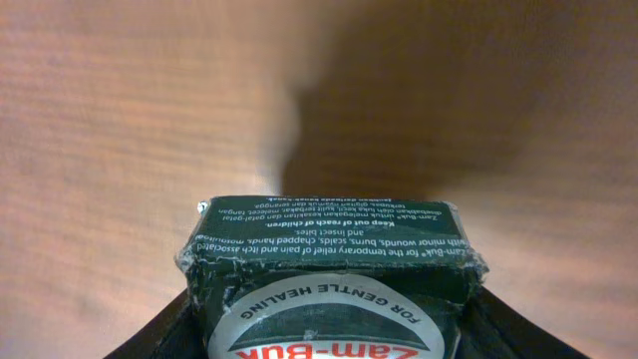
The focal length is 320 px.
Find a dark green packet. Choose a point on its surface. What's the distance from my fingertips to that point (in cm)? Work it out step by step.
Where the fingertips would meet: at (315, 297), depth ≈ 9.5 cm
Dark green packet: at (329, 277), depth ≈ 6.3 cm
Ahead = object depth - fingertip depth = 6.3 - 9.5 = -3.2 cm
Right of the fingertips ≈ 0.3 cm
Down from the fingertips ≈ -1.5 cm
Distance = √(ahead² + right² + down²) = √((-3.2)² + 0.3² + (-1.5)²) = 3.5 cm
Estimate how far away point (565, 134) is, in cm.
10.7
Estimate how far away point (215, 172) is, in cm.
13.5
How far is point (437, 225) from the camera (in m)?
0.072
